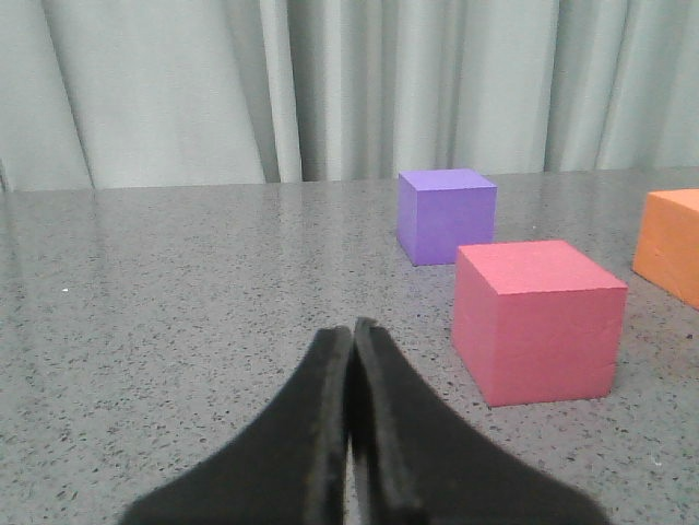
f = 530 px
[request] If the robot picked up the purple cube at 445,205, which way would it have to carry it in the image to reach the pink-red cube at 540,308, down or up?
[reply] down
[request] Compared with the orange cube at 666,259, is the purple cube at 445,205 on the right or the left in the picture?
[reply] left
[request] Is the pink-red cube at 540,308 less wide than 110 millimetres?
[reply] yes
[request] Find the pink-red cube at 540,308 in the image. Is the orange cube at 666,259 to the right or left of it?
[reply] right
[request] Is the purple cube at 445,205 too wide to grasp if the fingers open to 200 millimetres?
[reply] no
